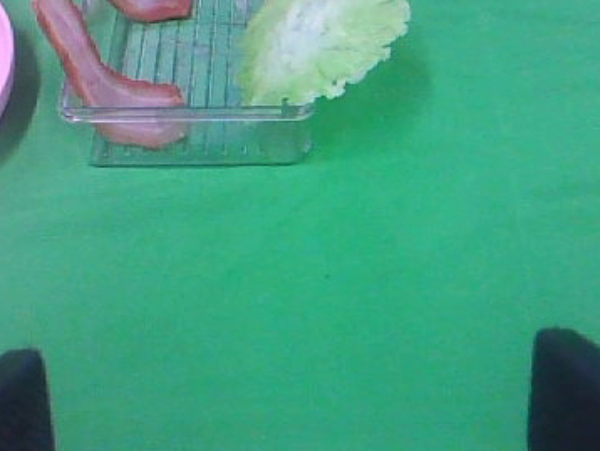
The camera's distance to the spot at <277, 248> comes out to 423 millimetres.
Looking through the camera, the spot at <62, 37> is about 424 millimetres away.
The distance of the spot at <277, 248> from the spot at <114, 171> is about 103 millimetres.
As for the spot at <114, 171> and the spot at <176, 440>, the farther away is the spot at <114, 171>.
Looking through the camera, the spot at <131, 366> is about 384 millimetres away.
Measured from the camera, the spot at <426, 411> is 372 millimetres away.
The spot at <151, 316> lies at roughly 400 millimetres from the camera.
